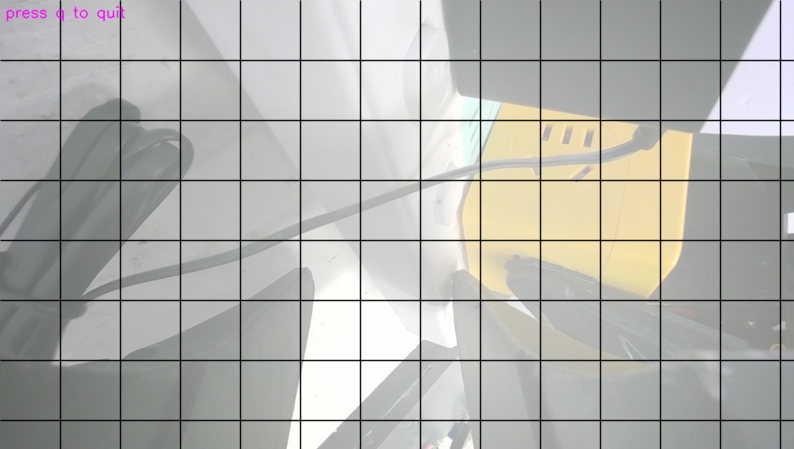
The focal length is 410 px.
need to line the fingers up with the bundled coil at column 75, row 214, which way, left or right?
Left
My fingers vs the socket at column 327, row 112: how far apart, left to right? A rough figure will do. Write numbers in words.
Six millimetres left
